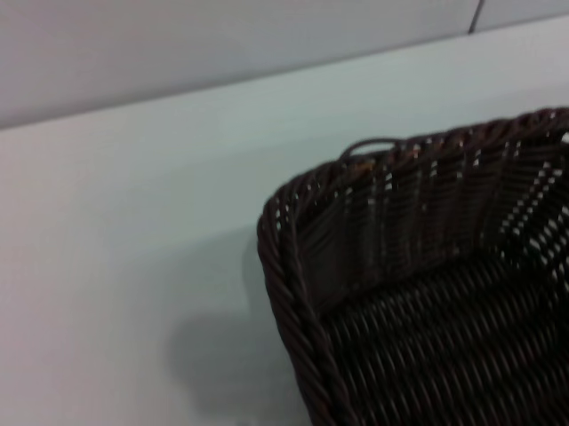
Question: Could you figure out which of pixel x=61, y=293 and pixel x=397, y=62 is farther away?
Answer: pixel x=397, y=62

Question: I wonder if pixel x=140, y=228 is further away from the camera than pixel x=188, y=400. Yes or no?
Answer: yes

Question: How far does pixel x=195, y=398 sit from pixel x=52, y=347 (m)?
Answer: about 0.101 m

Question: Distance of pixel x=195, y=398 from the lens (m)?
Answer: about 0.339 m

